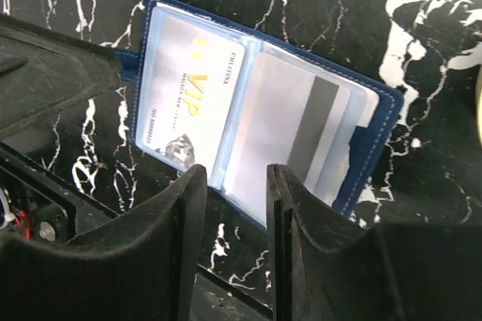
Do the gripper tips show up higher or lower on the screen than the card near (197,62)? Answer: lower
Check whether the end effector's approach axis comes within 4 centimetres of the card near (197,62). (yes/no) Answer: yes
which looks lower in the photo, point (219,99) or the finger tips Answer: the finger tips
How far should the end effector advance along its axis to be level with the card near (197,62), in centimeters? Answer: 7.8 centimetres
